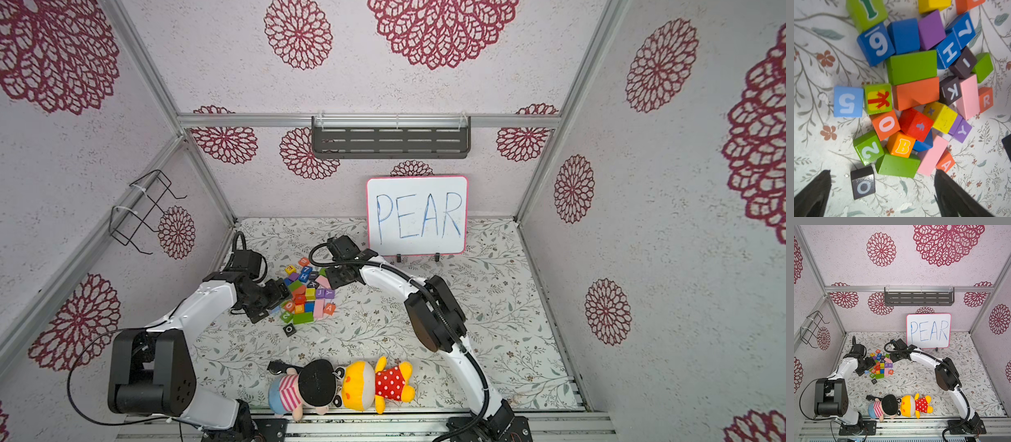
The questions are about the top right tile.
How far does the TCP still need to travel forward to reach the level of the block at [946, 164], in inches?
Approx. 2.9 inches.

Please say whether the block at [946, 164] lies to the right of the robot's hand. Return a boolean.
True

